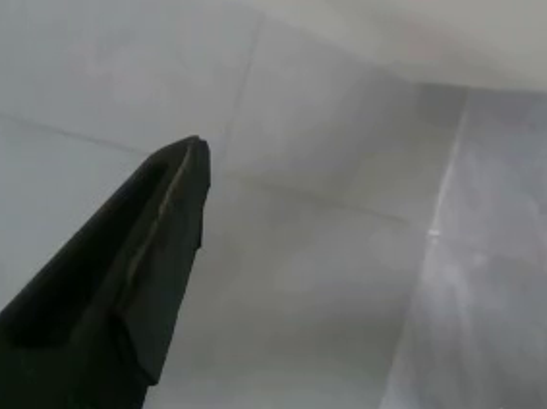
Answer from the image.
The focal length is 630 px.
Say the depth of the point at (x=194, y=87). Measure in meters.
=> Approximately 0.782 m
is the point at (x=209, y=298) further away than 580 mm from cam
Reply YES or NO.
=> YES
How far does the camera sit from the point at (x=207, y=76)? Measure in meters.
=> Approximately 0.786 m
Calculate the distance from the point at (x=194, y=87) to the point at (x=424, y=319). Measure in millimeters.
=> Approximately 515 mm
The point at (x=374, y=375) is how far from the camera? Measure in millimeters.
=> Approximately 1027 mm
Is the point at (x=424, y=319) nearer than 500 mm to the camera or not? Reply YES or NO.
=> NO
